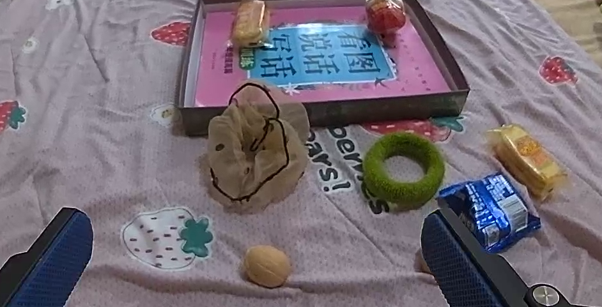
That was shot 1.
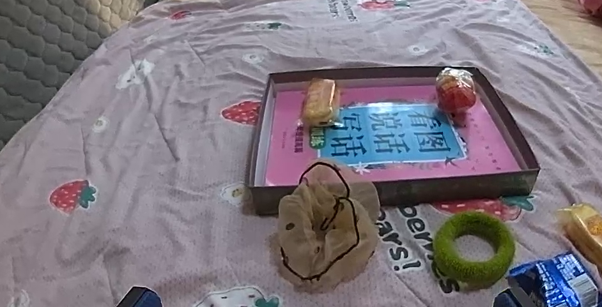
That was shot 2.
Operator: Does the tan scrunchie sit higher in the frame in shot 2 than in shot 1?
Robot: no
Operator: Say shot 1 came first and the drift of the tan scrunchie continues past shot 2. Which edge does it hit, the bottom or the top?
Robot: the bottom
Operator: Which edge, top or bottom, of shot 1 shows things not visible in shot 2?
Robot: bottom
